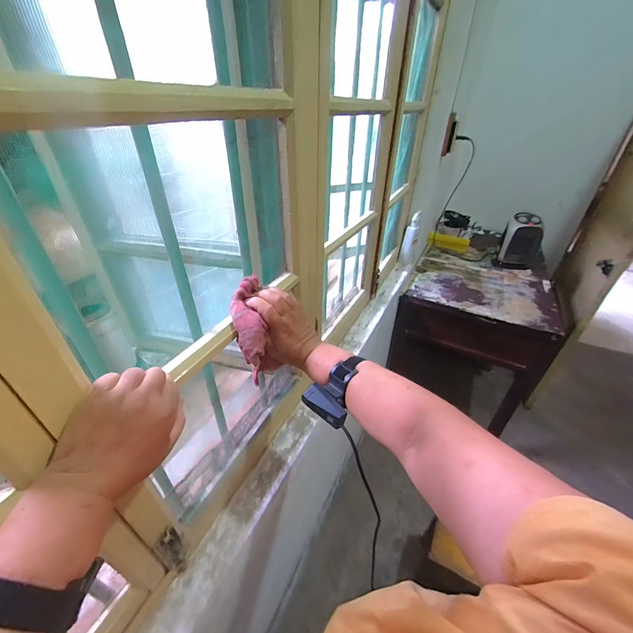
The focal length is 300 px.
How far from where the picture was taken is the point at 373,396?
1.349 ft

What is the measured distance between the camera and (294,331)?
0.497m

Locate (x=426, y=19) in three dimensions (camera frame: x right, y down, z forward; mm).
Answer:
(363, -981, 994)

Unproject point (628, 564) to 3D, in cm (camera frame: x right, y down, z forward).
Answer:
(17.3, 13.8, 16.7)

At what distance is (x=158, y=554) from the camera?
436 millimetres

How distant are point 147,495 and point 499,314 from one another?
129.9 centimetres

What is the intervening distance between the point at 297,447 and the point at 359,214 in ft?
2.424

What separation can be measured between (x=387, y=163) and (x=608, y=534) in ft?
3.202

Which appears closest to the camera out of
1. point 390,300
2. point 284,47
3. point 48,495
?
point 48,495

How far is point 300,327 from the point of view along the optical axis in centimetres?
51.4

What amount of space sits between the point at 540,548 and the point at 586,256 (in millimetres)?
2575

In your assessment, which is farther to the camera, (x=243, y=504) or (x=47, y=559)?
(x=243, y=504)

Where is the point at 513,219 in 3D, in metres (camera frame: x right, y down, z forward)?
(1.093, -0.537, 1.668)

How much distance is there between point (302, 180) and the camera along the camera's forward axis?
51.8 cm

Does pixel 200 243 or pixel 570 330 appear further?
pixel 570 330

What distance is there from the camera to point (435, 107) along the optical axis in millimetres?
1312

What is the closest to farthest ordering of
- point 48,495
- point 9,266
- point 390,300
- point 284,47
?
point 9,266 → point 48,495 → point 284,47 → point 390,300

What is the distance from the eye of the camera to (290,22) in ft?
1.294

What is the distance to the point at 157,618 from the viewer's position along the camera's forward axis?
46.3 centimetres

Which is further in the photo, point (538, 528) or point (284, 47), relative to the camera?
point (284, 47)

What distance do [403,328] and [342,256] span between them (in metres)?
0.699

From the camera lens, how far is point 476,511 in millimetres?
255

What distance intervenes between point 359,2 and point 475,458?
87.0 centimetres
